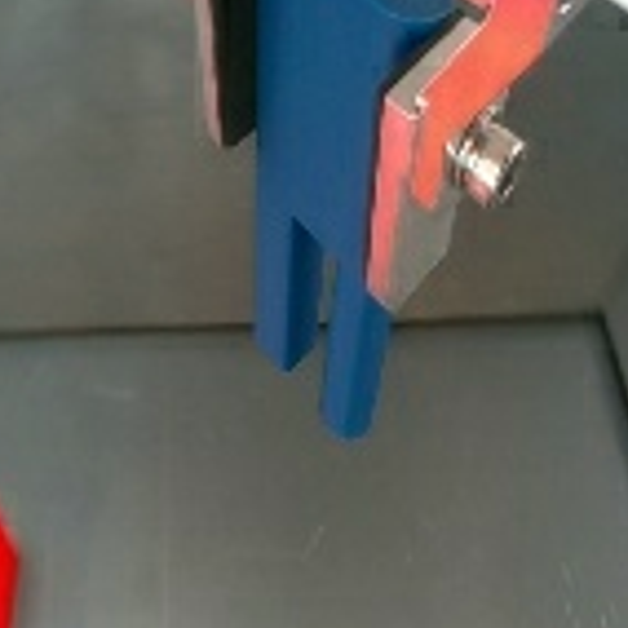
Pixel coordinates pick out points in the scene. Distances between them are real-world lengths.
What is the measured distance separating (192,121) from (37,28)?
84 millimetres

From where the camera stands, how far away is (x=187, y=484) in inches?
13.59

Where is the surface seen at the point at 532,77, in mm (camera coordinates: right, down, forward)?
(117, -96, 374)

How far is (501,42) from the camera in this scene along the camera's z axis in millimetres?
107

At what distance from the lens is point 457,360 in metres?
0.392

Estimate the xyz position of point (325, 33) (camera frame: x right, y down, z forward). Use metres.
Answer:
(0.002, -0.038, 0.125)

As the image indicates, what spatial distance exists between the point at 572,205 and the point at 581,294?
0.039m

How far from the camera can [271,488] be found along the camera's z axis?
1.141 ft

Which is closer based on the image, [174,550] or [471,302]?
[174,550]

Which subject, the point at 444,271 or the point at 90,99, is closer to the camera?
the point at 90,99

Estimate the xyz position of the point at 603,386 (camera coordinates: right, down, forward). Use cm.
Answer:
(16.2, 3.1, 39.3)

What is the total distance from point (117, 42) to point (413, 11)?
0.268 metres

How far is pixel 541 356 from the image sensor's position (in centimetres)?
39.8

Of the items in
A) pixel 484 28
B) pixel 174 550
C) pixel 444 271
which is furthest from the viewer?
pixel 444 271

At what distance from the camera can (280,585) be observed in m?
0.327

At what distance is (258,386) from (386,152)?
264 mm

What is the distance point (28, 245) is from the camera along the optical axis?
0.359 meters

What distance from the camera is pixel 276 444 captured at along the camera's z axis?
1.178 feet

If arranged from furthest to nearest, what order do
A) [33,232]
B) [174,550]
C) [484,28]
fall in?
[33,232] → [174,550] → [484,28]

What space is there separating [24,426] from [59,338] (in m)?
0.043

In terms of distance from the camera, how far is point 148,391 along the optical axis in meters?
0.366

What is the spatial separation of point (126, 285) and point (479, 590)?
8.48 inches

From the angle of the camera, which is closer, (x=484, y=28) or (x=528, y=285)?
(x=484, y=28)
